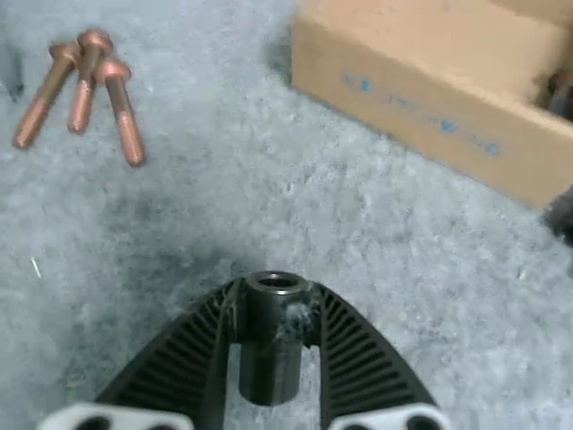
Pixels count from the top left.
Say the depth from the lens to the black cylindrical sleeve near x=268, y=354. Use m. I'd estimate 0.112 metres.
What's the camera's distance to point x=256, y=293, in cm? 11.0 centimetres.
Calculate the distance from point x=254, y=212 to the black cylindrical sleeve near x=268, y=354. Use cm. Estimated: 10.0 centimetres.
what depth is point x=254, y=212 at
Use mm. 202 millimetres or so.
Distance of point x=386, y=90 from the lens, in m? Maybe 0.199 metres.
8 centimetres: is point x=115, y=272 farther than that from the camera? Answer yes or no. yes
